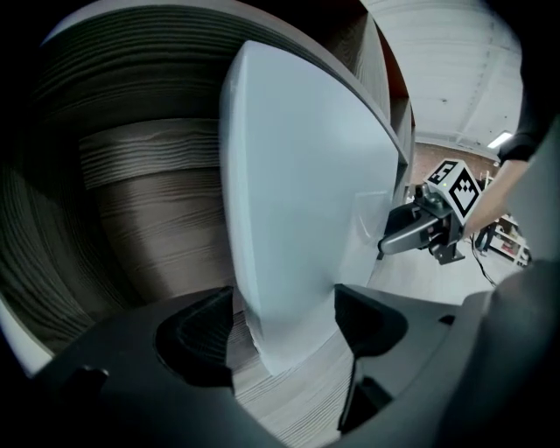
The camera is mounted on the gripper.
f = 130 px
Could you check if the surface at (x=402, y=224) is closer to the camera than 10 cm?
Nope.
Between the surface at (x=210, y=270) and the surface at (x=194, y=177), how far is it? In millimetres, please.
134 mm.
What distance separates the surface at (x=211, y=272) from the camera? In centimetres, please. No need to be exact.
18 cm.
